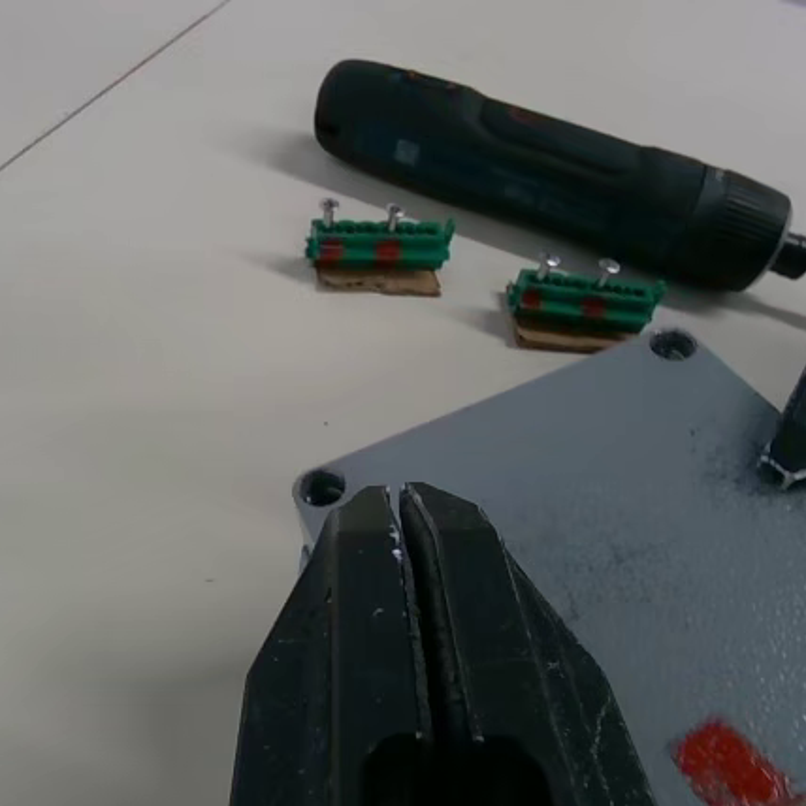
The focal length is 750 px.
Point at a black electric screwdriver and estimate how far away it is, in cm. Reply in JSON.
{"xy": [673, 215], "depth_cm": 25.3}
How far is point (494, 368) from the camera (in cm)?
23.6
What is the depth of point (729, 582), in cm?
10.3
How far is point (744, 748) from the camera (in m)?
0.09
